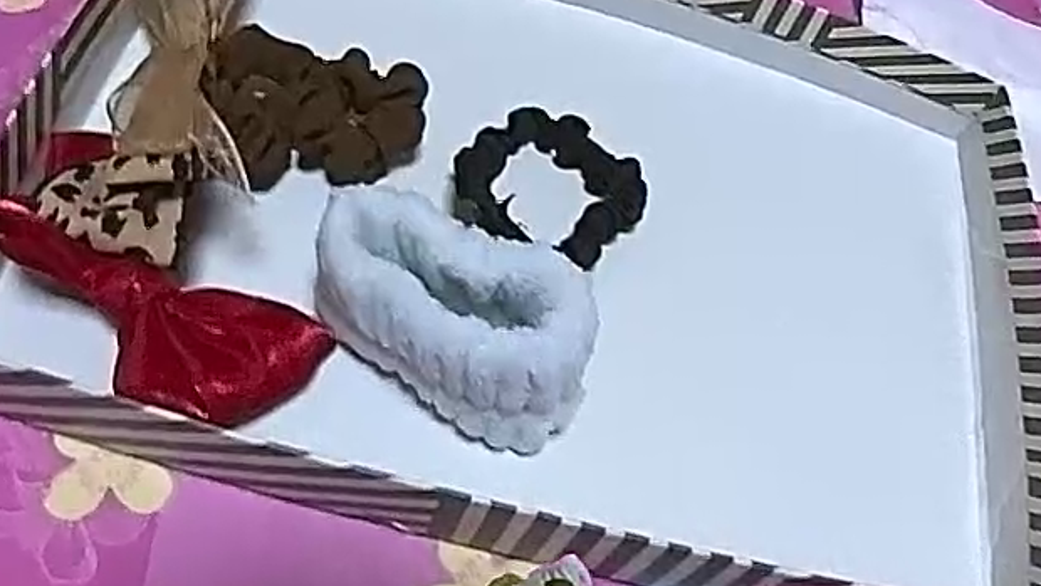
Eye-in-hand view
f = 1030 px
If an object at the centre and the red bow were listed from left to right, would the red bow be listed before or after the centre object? Before.
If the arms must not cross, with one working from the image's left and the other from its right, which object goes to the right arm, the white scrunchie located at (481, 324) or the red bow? The white scrunchie.
